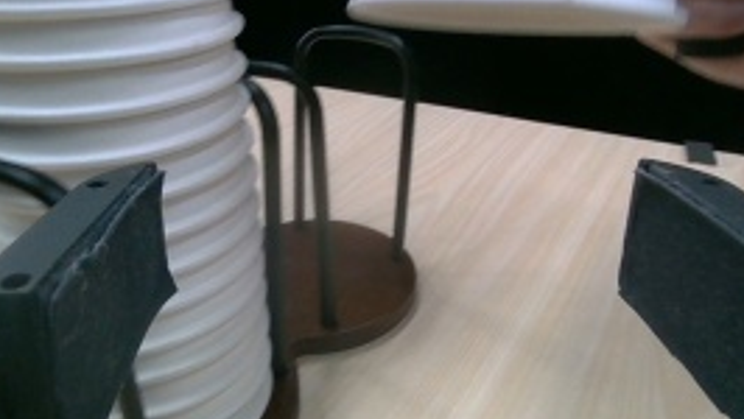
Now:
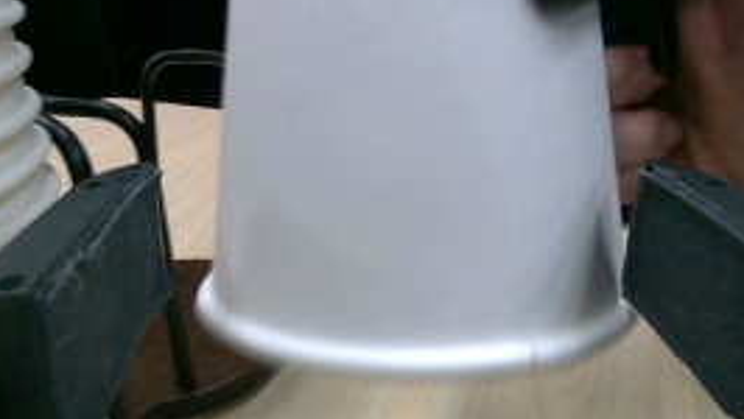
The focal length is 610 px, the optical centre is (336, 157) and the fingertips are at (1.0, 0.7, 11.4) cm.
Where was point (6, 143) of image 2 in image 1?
[227, 90]
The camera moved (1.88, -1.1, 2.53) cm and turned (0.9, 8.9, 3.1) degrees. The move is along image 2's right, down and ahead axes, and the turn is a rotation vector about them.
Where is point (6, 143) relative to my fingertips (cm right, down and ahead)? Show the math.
In image 1: (227, 90)
Lens distortion: small
Without the rotation = (227, 90) rotated by (-0.9, -8.9, -3.1) degrees = (122, 106)
Parallax in x = 122 - 6 = 116 px
Pixels from centre = 122 - 336 = -214 px
Depth = (focal length * move right - pixels from centre * move ahead) / parallax = (610 * 1.88 - (-214) * 2.53) / 116 = (1146.8 - (-541.42)) / 116 = 1688.22 / 116 = 14.6 cm
Right of the camera = (x - centre x) * depth / focal length = (6 - 336) * 14.6 / 610 = -7.9 cm
Down from the camera = (y - centre y) * depth / focal length = (143 - 157) * 14.6 / 610 = -0.3 cm
Offset = (right, down, depth) - fingertips = (-7.9, -0.3, 14.6) - (1.0, 0.7, 11.4) = (-8.9, -1.0, 3.2) cm
If I closed now, would that point be between the fingertips? no
